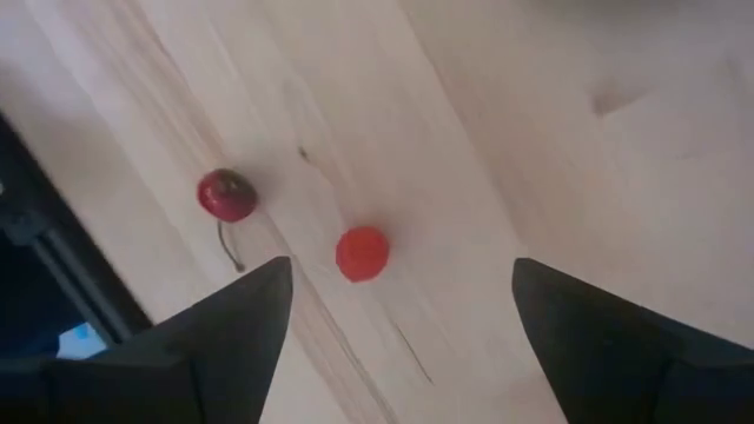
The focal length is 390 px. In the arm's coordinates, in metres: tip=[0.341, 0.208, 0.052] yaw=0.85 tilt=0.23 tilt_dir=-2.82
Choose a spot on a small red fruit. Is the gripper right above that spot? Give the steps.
Small red fruit: at (362, 252)
Spot straight below the gripper: (428, 221)
Error right in the image ≈ -0.027 m
Error up in the image ≈ -0.010 m
Image right, in the arm's axes = (cos(yaw), sin(yaw)) = (cos(0.85), sin(0.85)) = (0.660, 0.751)
Image up, in the arm's axes = (-sin(yaw), cos(yaw)) = (-0.751, 0.660)
Move = error right × image right + error up × image up = -0.027 × (0.660, 0.751) + (-0.010) × (-0.751, 0.660) = (-0.010, -0.027) m
Goal = tip + move = (0.341, 0.208) + (-0.010, -0.027) = (0.331, 0.181) m
Length of the move = √((-0.010)² + (-0.027)²) = 0.029 m
Lined up (within 0.02 m)? 0.029 ≥ 0.02, so no
